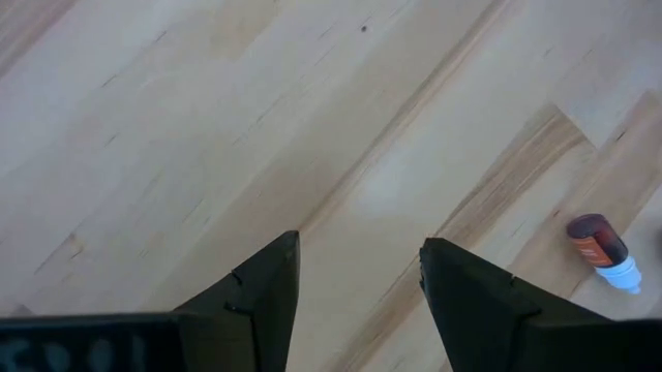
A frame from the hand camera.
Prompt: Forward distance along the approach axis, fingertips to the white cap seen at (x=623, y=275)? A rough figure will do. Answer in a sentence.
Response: Ignoring sideways offset, the white cap seen at (x=623, y=275) is ahead of the fingertips along the approach axis by 5cm.

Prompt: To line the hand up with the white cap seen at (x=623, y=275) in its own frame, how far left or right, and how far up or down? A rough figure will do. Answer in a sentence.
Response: The alignment correction needed for the white cap seen at (x=623, y=275) in the gripper's frame is 14cm to the right and 5cm down.

